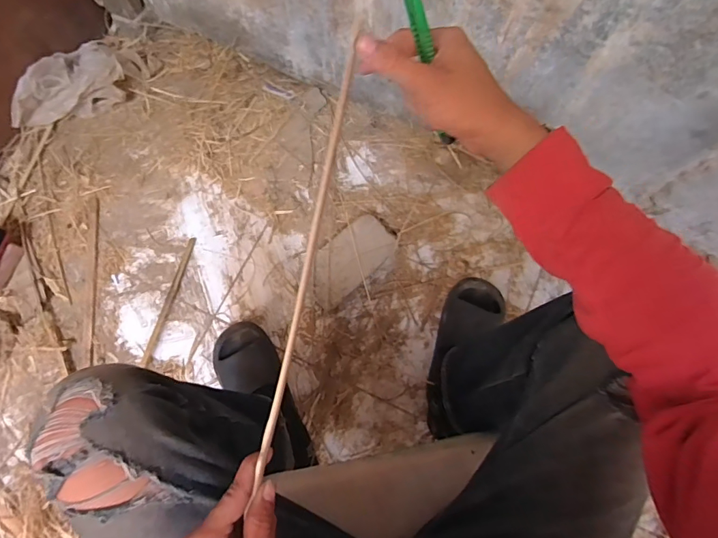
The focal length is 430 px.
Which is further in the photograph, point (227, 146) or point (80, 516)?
point (227, 146)

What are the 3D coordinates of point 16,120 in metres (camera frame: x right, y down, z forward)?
(-0.758, -0.330, 0.958)

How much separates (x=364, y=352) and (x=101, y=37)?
3.300 feet

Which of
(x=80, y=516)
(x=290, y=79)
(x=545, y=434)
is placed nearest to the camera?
(x=80, y=516)

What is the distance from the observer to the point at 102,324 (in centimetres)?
89.9

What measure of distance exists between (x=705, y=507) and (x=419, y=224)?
2.455 ft

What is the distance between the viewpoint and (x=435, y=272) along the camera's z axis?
3.104ft

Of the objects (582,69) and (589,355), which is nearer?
(589,355)

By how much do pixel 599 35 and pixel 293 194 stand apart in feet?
2.074

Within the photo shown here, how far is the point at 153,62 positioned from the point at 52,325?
2.123ft

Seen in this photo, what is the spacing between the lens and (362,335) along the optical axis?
0.905m

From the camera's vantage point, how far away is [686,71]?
0.636 metres

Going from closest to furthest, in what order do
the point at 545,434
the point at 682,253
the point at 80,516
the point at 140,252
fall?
the point at 682,253, the point at 80,516, the point at 545,434, the point at 140,252

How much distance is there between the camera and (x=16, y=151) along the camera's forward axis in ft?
3.213

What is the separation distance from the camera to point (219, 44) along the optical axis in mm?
1063

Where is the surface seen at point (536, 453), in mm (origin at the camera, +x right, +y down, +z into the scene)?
(177, 184, 432)

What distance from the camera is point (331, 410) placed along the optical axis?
86.7 centimetres

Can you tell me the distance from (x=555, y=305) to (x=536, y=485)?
0.644 feet

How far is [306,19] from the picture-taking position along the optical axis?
87.0cm

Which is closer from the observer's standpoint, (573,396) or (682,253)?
(682,253)

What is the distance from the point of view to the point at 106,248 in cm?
94.3

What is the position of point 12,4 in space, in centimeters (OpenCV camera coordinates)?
(-70.0, -53.6, 87.4)

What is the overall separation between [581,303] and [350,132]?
80.1 centimetres
